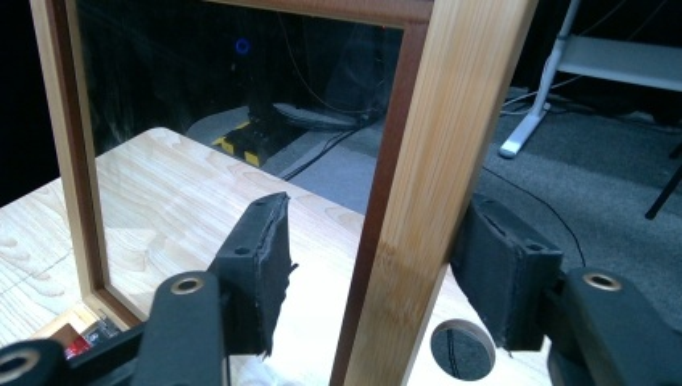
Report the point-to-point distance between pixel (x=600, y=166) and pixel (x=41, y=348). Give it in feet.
6
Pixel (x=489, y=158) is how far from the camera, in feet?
5
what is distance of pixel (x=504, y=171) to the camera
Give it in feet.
5
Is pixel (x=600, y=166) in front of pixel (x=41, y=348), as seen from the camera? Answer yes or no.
no
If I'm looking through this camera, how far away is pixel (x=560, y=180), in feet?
4
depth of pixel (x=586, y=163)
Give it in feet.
5
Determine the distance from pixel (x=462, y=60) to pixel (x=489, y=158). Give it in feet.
5
